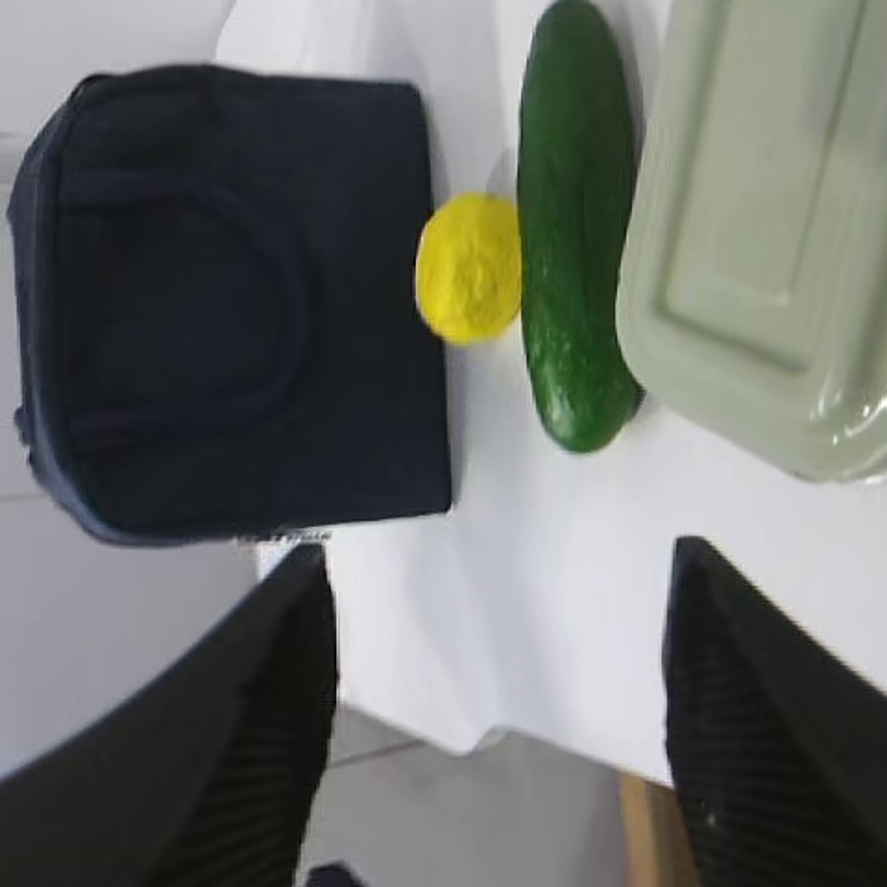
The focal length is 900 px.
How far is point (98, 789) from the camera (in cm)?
6.6
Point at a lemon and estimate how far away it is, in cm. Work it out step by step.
Position in the image: (470, 248)
Endpoints: (468, 194), (468, 342)
Size in the image = 342 - 194 = 148 px
Physical size ≈ 6.3 cm
Depth = focal length · physical size / size in the image = 900 · 6.3 / 148 = 38.3 cm
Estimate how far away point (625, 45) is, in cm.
33.8
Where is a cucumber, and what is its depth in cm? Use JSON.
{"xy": [577, 152], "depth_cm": 31.4}
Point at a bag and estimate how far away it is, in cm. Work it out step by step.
Position in the image: (231, 364)
Endpoints: (207, 66), (240, 535)
Size in the image = √((240 - 207)² + (535 - 66)²) = 470 px
Physical size ≈ 22.9 cm
Depth = focal length · physical size / size in the image = 900 · 22.9 / 470 = 43.9 cm
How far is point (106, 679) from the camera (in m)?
1.04
